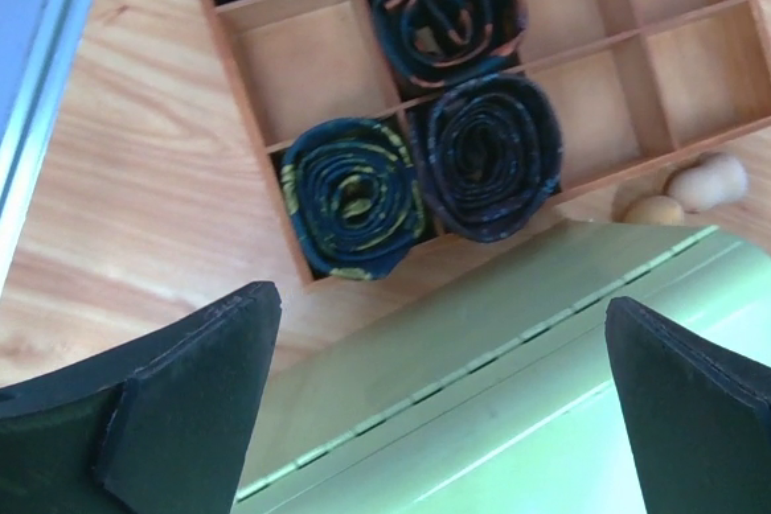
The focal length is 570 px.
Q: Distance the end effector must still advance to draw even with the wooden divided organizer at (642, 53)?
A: Still 25.6 centimetres.
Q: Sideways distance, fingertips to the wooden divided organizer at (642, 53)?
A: 12.8 centimetres to the right to line up with the wooden divided organizer at (642, 53).
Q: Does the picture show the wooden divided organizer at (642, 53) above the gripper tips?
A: Yes.
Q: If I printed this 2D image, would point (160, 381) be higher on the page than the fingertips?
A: No.
